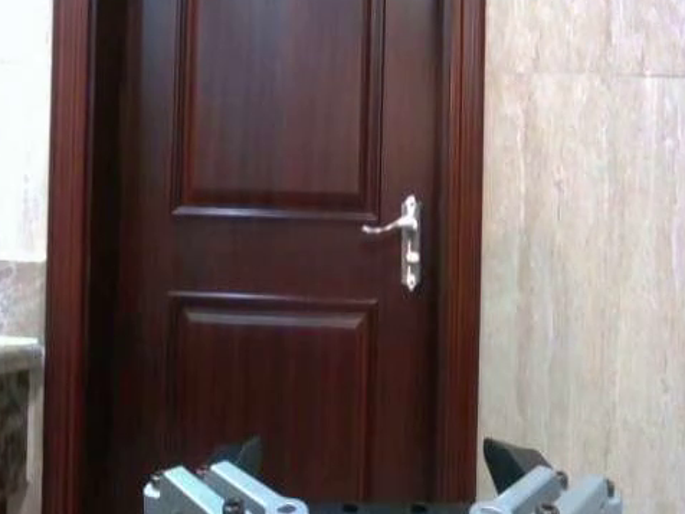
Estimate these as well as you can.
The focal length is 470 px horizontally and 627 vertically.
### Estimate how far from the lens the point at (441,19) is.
Approx. 0.977 m

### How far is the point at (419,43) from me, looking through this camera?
Approx. 1.018 m

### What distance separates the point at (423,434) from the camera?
Approx. 0.971 m

